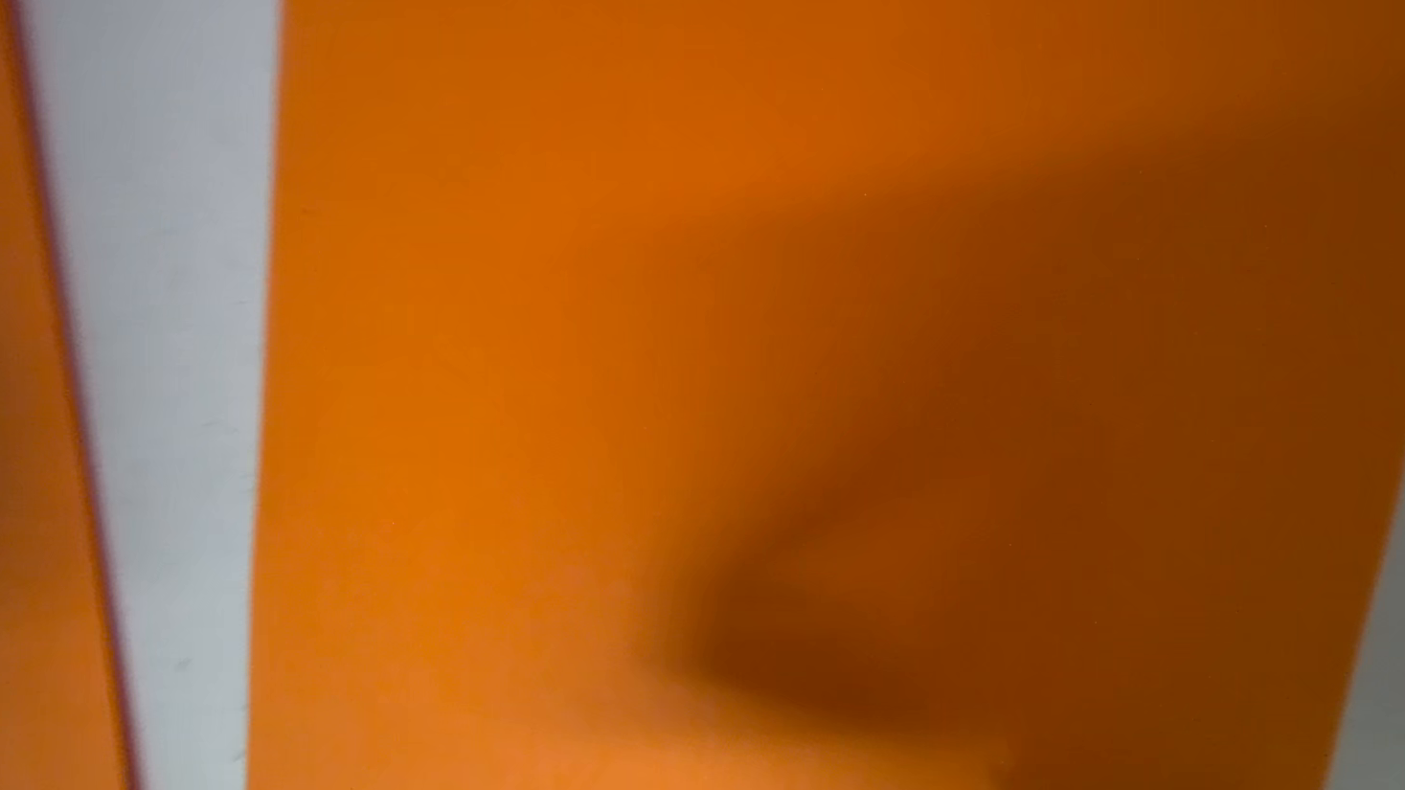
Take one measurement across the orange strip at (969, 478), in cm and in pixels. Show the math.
Real size: about 20.9 cm
Opposite edges: (262, 477), (1394, 480)
Apparent size = sqrt((1394 - 262)^2 + (480 - 477)^2) = 1132 px
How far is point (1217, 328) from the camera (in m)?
0.096
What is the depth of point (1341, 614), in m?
0.094
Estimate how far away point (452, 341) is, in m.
0.130
